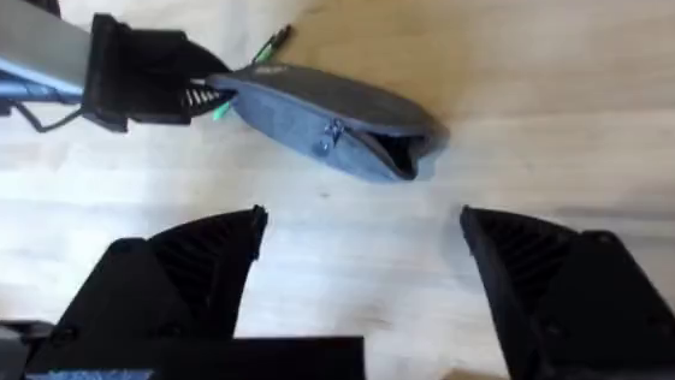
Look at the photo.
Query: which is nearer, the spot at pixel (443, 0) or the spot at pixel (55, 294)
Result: the spot at pixel (443, 0)
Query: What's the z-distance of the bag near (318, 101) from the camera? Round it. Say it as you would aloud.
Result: thirty-eight centimetres
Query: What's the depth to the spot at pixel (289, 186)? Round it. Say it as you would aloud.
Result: forty-nine centimetres
